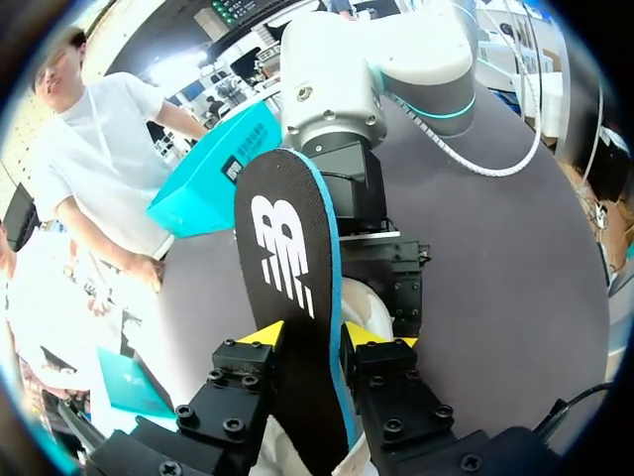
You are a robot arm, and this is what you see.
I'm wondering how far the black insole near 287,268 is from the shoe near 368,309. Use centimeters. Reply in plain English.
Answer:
5.8 centimeters
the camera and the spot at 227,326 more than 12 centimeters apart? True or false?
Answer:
True
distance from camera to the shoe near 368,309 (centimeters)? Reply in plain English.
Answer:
About 12.5 centimeters.
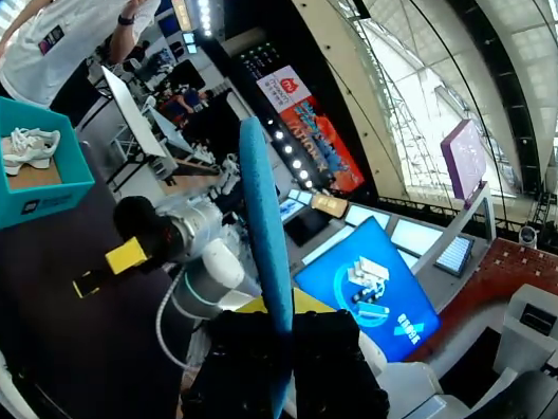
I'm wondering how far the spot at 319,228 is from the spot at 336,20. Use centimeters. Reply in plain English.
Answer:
567.2 centimeters
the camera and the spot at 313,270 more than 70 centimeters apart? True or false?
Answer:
True
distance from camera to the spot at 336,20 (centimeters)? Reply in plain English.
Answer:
About 409.1 centimeters.
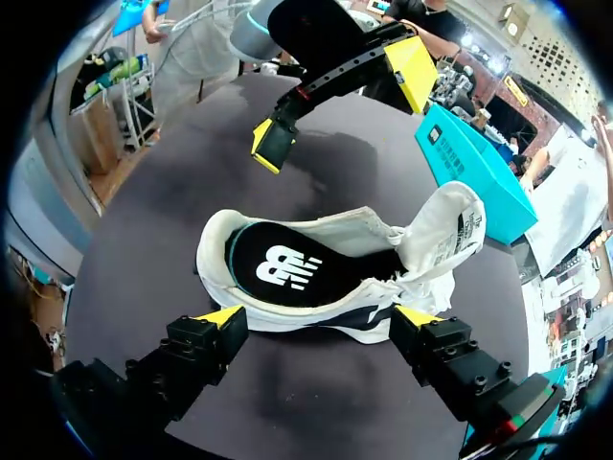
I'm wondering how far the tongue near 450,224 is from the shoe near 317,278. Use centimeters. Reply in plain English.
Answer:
10.9 centimeters
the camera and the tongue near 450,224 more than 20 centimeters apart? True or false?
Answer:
False
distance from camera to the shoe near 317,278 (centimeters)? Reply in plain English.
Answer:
About 15.5 centimeters.
